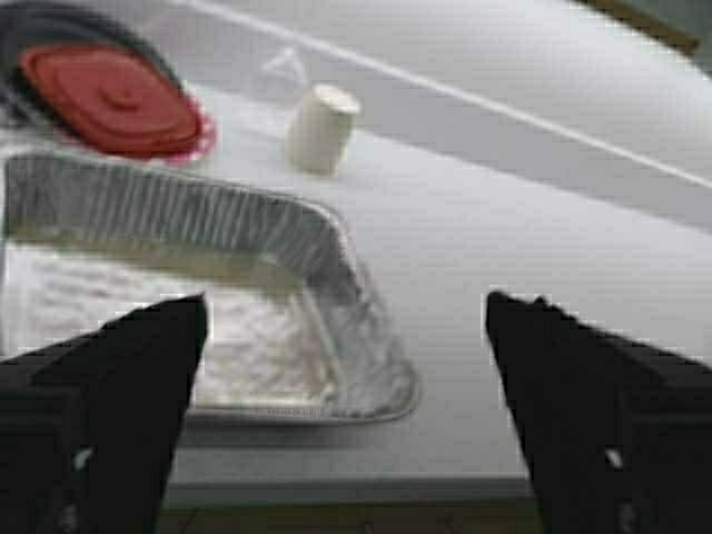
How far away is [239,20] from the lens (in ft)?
2.61

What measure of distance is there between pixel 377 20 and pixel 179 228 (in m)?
0.41

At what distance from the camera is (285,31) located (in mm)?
817

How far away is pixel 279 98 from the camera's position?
33.34 inches

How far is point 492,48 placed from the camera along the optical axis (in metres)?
0.92

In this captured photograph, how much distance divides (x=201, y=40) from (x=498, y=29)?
1.180ft

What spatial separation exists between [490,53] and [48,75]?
0.53 metres

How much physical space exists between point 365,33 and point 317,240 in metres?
0.35

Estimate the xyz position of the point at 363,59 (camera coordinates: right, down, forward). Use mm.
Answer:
(7, -274, 872)

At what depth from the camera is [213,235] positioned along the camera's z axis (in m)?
0.59

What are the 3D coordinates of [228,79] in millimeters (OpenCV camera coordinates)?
(-145, -240, 838)

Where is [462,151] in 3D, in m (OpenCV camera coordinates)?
(0.142, -0.190, 1.004)

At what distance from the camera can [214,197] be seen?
0.58 m

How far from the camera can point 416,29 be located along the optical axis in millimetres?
872

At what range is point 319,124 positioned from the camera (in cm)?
78.9

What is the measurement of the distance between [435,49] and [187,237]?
0.47 m

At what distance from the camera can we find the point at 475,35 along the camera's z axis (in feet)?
2.96
